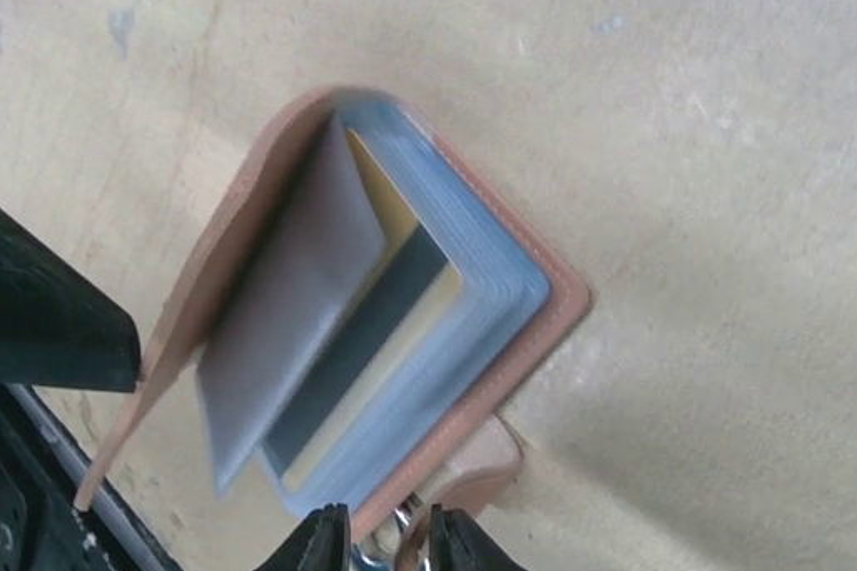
Robot, how far forward along the gripper's axis is the wallet from your fingertips? Report lengths in centimetres.
=> About 6.2 cm
For this frame, decide whether the end effector is aligned with the wallet to within 2.8 cm. (yes/no)
=> Yes
Say whether the arm needs to shift left or right to align with the card holder at [221, 256].
=> Left
How far ahead along the tool axis is the card holder at [221, 256] from the TCP? Report lengths in centimetres.
=> About 8.4 cm
